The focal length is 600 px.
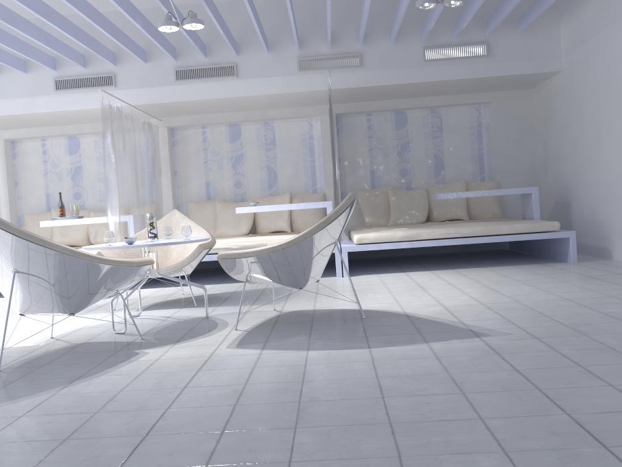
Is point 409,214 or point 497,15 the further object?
point 409,214

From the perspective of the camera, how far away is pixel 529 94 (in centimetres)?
762

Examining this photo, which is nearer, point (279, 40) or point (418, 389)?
point (418, 389)

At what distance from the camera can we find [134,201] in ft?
21.4

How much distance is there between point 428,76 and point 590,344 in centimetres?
459

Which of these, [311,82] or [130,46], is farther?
[311,82]

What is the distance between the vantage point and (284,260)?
3.36 metres

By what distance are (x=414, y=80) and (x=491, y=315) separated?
3.88m

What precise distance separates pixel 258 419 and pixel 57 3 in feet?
19.6

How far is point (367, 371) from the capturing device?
244cm

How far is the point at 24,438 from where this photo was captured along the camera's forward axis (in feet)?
6.30

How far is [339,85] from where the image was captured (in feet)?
22.0

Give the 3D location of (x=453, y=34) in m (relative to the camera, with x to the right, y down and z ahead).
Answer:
(1.57, -2.20, 6.64)

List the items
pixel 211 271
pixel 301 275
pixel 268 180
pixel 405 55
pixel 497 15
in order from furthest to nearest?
pixel 268 180 > pixel 211 271 > pixel 405 55 > pixel 497 15 > pixel 301 275

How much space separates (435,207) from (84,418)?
19.9 ft

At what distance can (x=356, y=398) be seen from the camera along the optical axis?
2109 mm

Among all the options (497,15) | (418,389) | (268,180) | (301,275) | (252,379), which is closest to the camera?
(418,389)

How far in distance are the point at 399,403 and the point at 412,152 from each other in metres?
6.17

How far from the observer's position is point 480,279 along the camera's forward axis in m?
4.96

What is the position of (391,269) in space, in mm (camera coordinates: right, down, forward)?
(838, 368, 6242)

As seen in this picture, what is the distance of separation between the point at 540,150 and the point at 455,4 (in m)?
3.20

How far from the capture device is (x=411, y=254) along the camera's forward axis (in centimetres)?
776

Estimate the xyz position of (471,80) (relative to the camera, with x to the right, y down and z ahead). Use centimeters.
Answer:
(181, -173, 677)
